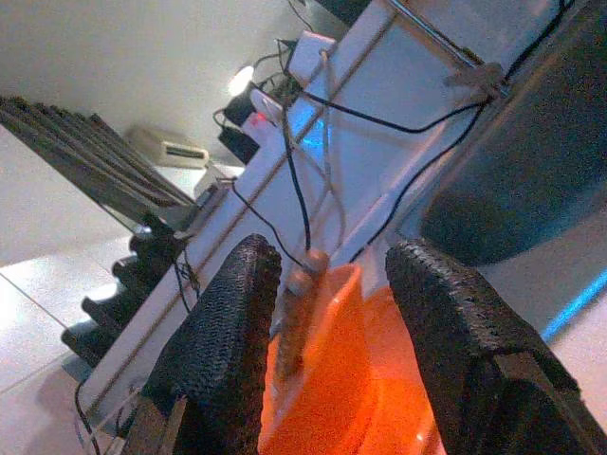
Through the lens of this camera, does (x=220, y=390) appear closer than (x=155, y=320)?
Yes

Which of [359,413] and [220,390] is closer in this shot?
[220,390]

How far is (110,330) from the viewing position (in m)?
0.798

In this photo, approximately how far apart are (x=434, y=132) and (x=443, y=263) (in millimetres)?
541

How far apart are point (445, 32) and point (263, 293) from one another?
59.9cm

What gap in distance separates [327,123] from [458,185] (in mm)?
213

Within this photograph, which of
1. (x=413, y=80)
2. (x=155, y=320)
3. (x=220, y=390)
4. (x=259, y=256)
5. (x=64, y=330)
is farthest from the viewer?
(x=64, y=330)

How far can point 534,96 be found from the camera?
47.9 centimetres

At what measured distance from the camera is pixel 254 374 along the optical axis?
0.234 ft

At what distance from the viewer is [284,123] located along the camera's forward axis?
0.583 m

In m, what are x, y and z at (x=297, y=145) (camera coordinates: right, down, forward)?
(-0.013, -0.128, 0.596)

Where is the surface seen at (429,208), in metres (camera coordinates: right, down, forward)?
(0.157, -0.026, 0.491)

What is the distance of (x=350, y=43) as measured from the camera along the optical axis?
55.9 centimetres

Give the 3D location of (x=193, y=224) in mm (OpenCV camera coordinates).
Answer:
(-180, -7, 622)

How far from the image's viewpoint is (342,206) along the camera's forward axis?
2.034ft

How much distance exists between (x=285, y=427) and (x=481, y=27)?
60.3cm

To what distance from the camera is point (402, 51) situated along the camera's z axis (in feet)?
1.825

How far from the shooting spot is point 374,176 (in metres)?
0.607

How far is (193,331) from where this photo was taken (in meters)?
0.069

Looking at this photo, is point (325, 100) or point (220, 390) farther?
point (325, 100)

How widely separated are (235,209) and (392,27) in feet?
1.176

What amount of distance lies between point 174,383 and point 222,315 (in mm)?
14

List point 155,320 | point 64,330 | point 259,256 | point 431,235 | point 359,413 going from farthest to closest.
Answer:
1. point 64,330
2. point 155,320
3. point 431,235
4. point 359,413
5. point 259,256
